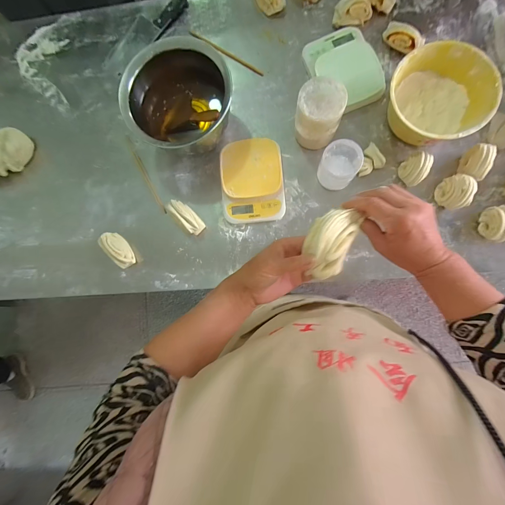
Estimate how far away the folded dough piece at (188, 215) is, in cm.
62.7
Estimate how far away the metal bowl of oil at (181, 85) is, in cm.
60.2
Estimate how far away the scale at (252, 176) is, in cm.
62.7
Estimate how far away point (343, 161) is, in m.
0.549
